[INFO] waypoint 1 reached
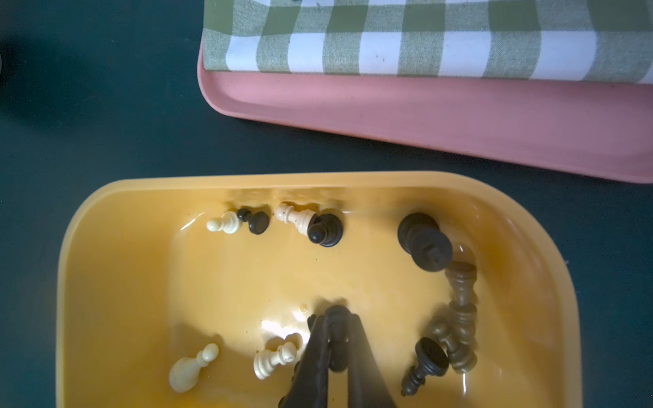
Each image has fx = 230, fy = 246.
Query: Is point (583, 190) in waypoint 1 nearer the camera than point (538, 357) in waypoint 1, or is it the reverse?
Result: point (538, 357) in waypoint 1
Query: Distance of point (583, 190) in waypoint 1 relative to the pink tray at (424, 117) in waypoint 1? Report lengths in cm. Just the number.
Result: 10.2
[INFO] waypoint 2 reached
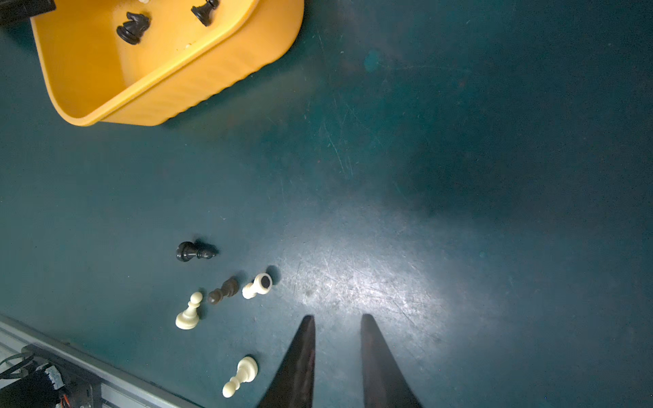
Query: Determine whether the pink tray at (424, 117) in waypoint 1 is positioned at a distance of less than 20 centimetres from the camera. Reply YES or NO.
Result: YES.
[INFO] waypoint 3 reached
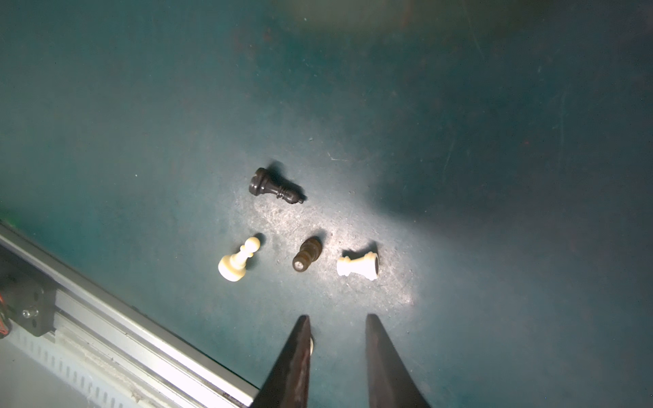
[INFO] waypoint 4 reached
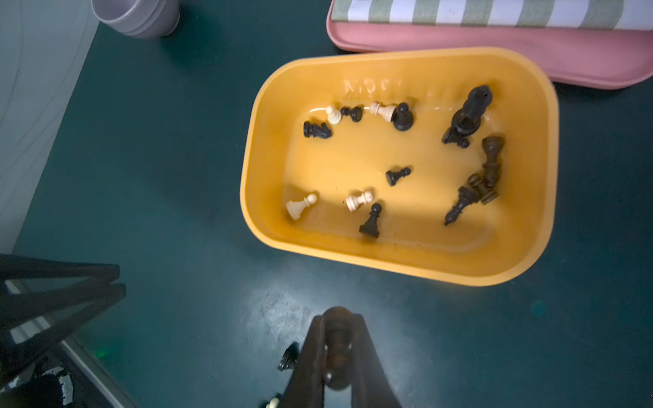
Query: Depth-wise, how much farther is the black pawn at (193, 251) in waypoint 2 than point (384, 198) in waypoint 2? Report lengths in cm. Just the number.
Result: 5.6
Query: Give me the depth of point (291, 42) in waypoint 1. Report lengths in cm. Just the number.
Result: 15.4
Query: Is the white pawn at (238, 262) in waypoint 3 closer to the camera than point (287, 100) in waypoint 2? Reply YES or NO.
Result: YES.
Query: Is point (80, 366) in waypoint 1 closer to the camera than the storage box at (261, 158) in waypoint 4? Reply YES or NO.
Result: YES.
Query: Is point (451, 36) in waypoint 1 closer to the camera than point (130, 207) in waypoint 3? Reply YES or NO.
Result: YES.
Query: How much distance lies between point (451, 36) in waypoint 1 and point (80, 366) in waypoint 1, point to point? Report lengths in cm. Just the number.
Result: 27.9
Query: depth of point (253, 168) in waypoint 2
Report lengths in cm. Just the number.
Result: 22.4
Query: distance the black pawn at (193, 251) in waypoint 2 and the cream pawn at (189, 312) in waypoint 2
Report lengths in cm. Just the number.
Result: 6.4
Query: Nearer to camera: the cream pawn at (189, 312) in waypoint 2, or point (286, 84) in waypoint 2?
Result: point (286, 84) in waypoint 2
